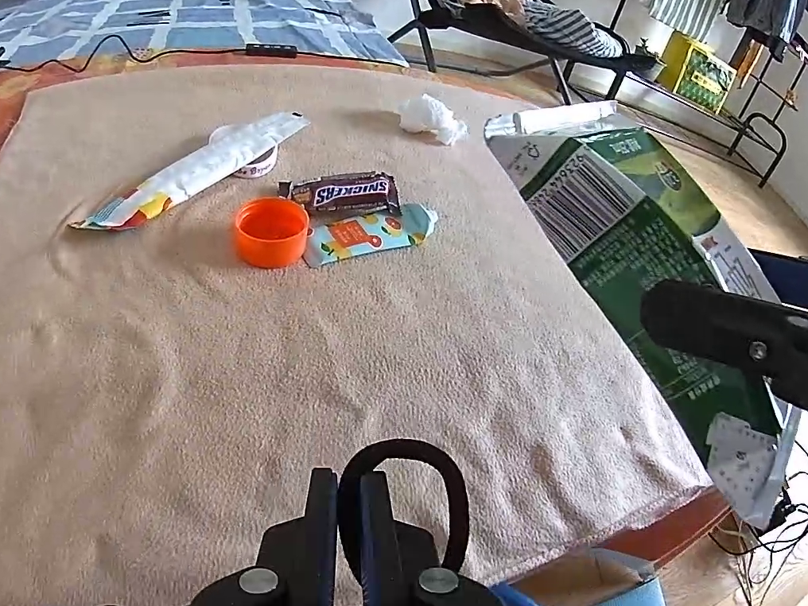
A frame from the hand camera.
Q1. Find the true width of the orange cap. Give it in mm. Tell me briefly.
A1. Probably around 45 mm.

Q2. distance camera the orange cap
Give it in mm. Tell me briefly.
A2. Around 276 mm.

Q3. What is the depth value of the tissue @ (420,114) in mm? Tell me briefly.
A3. It's about 420 mm away.

